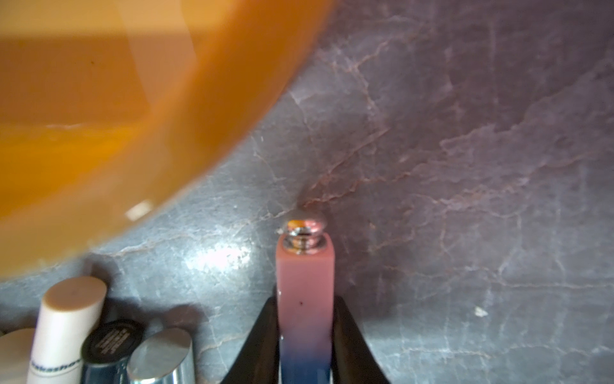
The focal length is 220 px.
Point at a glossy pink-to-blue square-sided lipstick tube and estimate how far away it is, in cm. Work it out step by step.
Location: (305, 252)
Edge pixels: (277, 297), (333, 297)
Span in the image = 333 - 277 = 56 px
Actual span ≈ 1.9 cm
Distance from the camera = focal length * actual span / span in the image = 220 * 1.9 / 56 = 7.5 cm
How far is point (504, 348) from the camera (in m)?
0.100
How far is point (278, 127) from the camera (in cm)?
8.2
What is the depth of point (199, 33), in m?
0.073
